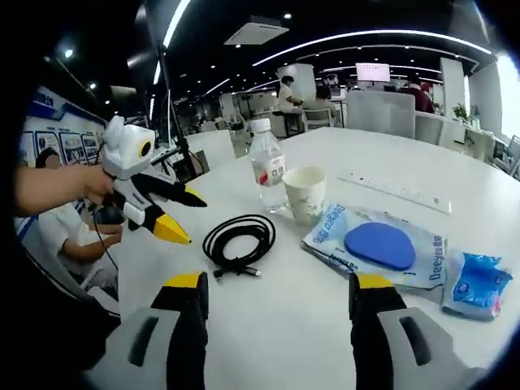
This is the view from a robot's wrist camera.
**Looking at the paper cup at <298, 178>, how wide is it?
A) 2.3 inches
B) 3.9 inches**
A) 2.3 inches

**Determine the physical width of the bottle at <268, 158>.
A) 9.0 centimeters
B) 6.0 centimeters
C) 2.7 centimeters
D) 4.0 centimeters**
B) 6.0 centimeters

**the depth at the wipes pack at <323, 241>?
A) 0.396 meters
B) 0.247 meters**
B) 0.247 meters

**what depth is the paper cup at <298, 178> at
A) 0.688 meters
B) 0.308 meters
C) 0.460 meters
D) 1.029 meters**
B) 0.308 meters

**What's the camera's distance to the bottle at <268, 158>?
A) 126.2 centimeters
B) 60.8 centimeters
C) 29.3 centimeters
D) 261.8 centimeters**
C) 29.3 centimeters

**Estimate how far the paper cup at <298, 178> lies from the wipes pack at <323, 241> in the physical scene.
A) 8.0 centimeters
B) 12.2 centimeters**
B) 12.2 centimeters

